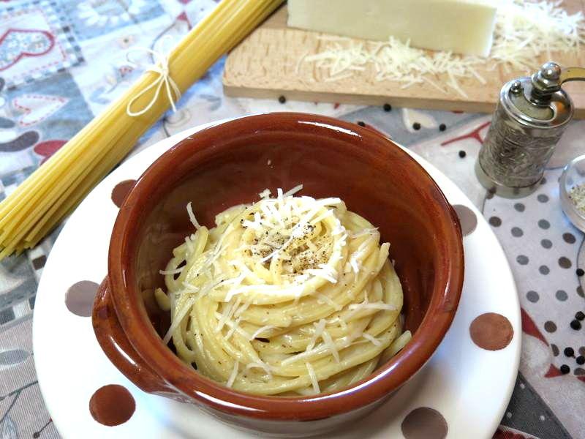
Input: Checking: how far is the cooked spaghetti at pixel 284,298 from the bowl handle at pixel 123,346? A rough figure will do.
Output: 7 cm
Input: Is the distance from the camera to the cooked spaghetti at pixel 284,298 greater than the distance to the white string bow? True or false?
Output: false
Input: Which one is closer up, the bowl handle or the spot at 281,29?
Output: the bowl handle
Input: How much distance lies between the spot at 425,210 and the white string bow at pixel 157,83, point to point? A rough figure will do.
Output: 21 cm
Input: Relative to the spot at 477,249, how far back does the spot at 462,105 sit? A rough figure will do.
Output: 13 cm
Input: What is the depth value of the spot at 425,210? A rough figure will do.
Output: 37 cm
